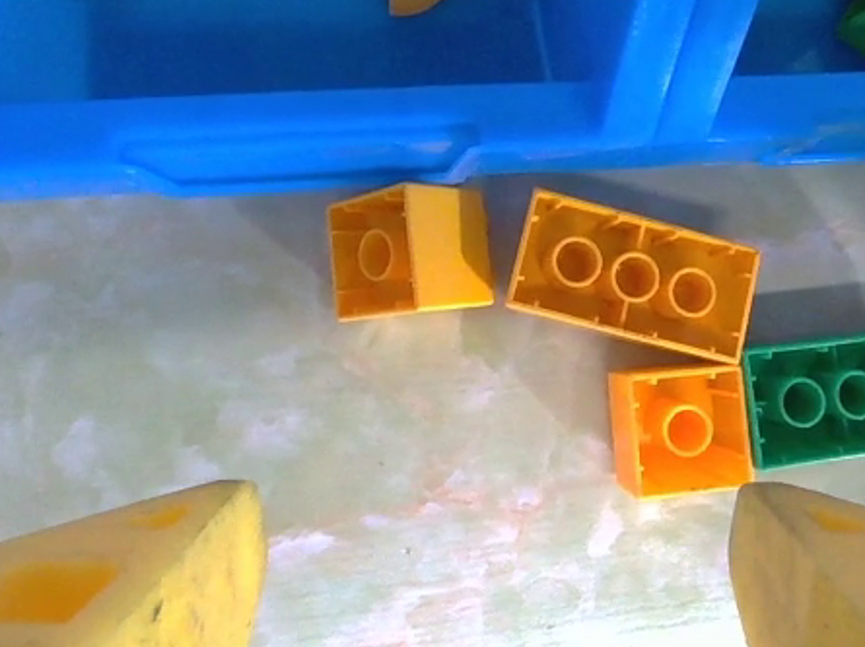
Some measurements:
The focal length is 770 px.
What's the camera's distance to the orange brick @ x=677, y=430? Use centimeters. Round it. about 20 centimeters
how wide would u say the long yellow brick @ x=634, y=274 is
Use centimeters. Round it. about 3 centimeters
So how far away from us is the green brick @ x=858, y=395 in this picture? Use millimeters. about 209 millimeters
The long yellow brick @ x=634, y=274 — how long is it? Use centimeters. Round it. about 6 centimeters
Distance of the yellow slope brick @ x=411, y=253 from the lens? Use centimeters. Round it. about 19 centimeters
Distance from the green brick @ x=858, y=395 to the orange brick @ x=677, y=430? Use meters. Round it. about 0.05 meters
